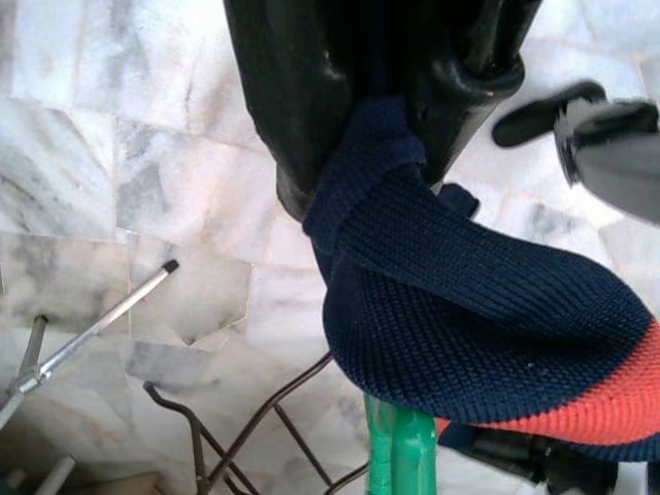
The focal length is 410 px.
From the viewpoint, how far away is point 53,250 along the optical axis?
0.950m

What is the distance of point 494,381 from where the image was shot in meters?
0.059

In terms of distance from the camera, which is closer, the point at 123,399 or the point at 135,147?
the point at 135,147

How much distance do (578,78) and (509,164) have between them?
0.174 meters

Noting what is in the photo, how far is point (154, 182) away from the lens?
857 mm

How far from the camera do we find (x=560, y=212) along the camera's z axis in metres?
0.831

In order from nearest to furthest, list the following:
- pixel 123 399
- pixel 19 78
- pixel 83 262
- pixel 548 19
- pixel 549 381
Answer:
pixel 549 381 < pixel 548 19 < pixel 19 78 < pixel 83 262 < pixel 123 399

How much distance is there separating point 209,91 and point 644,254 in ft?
3.104

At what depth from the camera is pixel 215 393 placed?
3.737 ft

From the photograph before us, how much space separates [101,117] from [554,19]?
2.722ft

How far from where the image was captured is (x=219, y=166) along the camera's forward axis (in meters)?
0.834

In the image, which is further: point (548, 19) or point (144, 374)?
point (144, 374)

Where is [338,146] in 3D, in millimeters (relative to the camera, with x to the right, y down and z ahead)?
(1, -16, 60)

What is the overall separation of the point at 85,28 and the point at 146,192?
310mm

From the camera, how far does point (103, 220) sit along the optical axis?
906mm

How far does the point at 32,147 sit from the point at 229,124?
42.3 cm

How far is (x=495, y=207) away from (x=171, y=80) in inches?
26.50

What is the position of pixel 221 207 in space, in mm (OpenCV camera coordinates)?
(-232, -100, 877)

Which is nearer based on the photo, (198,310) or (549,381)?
(549,381)

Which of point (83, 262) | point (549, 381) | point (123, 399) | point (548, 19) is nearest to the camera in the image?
point (549, 381)

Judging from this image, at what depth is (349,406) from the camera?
116.5cm

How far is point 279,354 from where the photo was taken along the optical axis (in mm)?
1062

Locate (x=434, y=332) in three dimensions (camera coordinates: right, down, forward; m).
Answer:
(0.016, 0.012, 0.062)
